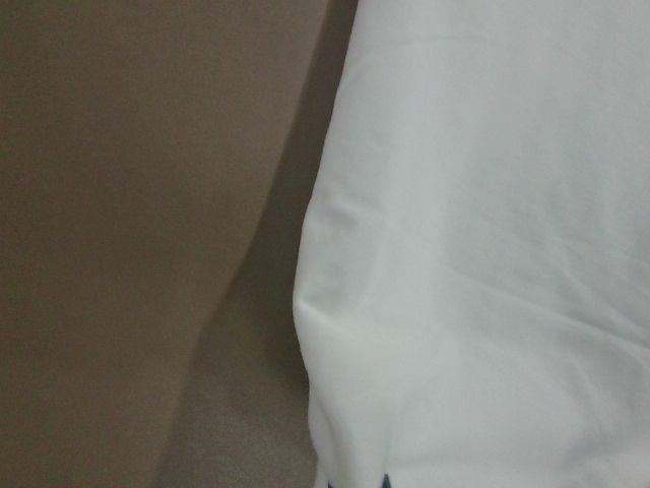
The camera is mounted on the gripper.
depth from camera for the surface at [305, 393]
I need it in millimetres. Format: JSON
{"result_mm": 196}

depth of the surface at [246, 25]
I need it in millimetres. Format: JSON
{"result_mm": 177}

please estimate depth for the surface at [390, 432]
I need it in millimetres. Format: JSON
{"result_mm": 195}

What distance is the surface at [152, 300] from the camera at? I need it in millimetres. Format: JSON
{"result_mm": 174}

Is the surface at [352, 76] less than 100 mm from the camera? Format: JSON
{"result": false}

